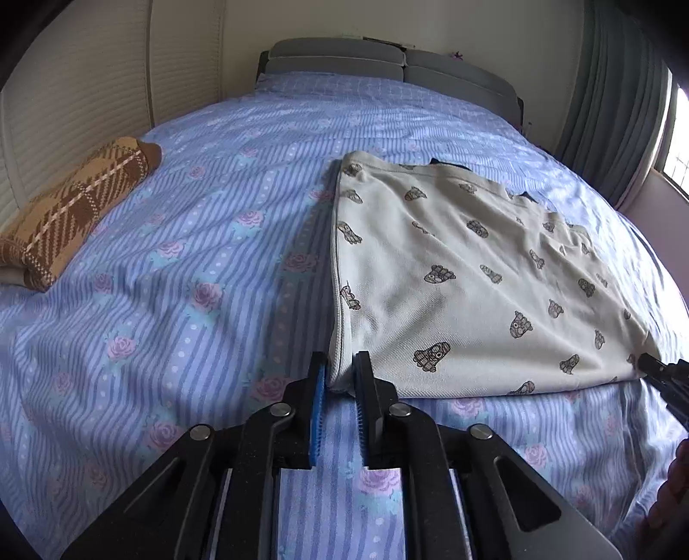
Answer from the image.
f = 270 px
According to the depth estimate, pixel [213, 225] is 19.1 cm from the camera.
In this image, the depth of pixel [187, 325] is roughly 13.2 cm.
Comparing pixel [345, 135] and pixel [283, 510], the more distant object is pixel [345, 135].
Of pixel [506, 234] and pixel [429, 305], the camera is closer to pixel [429, 305].
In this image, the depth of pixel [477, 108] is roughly 108.6 cm.
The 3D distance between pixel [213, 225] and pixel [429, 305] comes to 17.1 cm.
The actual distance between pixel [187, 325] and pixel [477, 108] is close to 167.1 cm.
